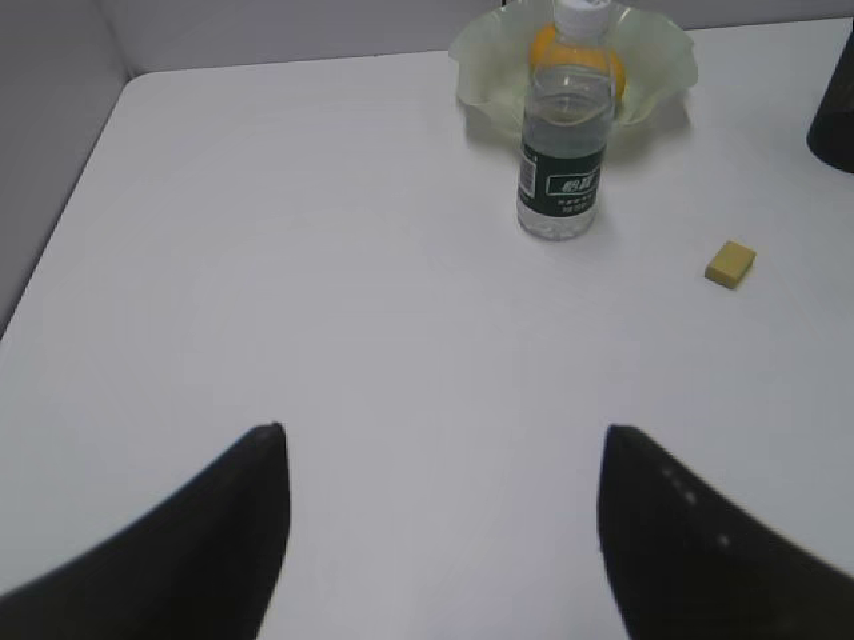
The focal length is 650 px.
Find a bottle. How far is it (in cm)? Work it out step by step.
Position in the image: (570, 100)
Edges: (524, 114), (612, 123)
Size in the image = √((612 - 524)² + (123 - 114)²) = 88 px
True size ≈ 5.7 cm
Depth = focal length × true size / size in the image = 650 × 5.7 / 88 = 42.1 cm
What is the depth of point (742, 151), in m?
0.553
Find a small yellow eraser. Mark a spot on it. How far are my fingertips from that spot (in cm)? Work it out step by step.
Where the fingertips would meet: at (439, 469), depth ≈ 12.0 cm
Small yellow eraser: at (734, 259), depth ≈ 45.5 cm
Forward = object depth - fingertip depth = 45.5 - 12.0 = 33.5 cm
Right of the fingertips ≈ 20.9 cm
Down from the fingertips ≈ -5.7 cm
Total distance = √(forward² + right² + down²) = √(33.5² + 20.9² + (-5.7)²) = 39.9 cm
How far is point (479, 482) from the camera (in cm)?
36.9
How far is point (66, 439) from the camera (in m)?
0.403
